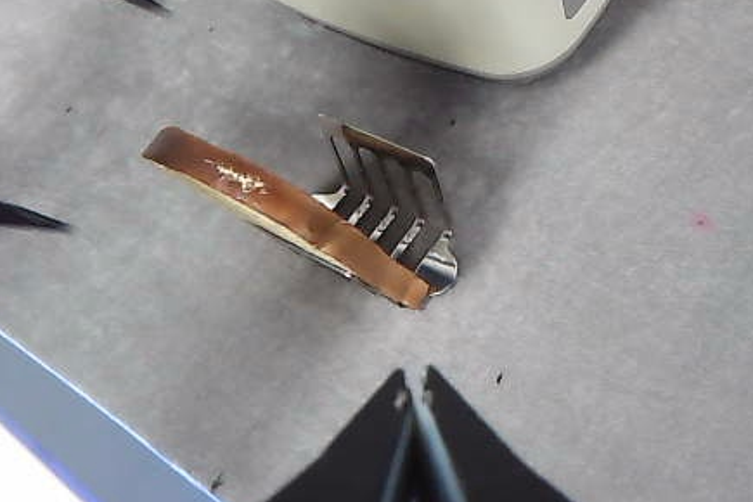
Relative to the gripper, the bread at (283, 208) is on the left.
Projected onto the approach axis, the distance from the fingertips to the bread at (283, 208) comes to 19.9 cm.
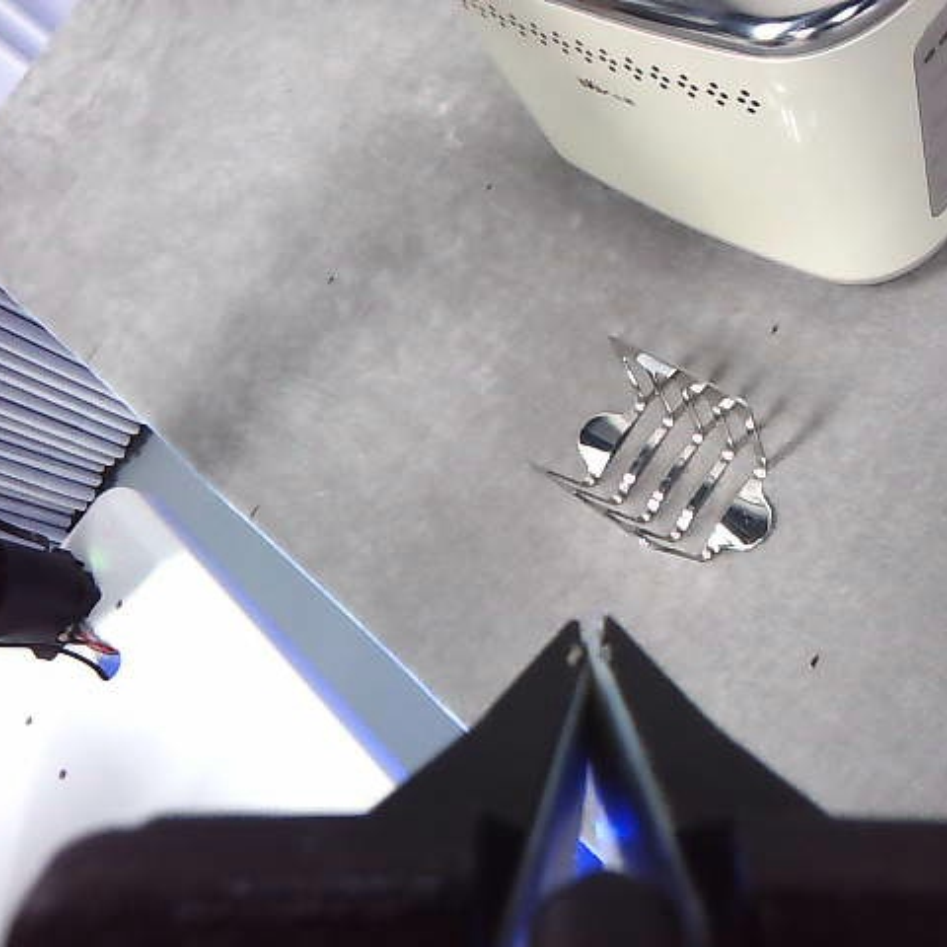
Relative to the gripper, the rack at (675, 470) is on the right.
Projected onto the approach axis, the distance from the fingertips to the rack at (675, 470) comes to 31.0 cm.
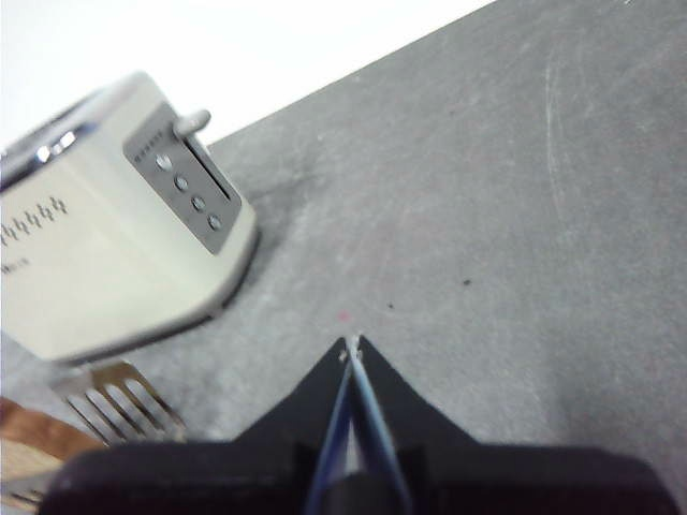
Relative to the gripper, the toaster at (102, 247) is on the left.
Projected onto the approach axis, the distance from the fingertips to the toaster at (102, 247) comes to 23.2 cm.
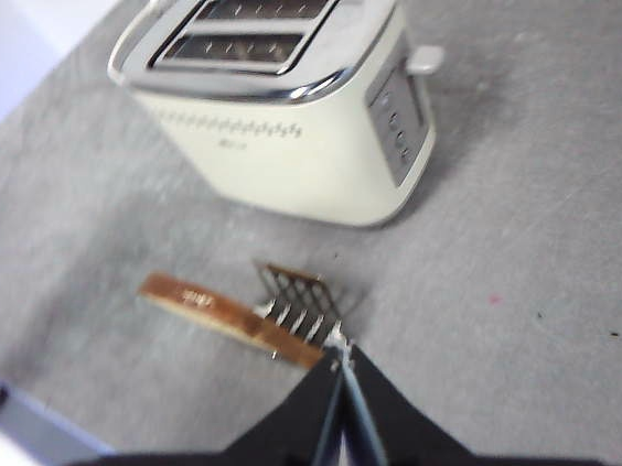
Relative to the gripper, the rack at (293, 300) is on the left.
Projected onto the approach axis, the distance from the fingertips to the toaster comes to 28.7 cm.
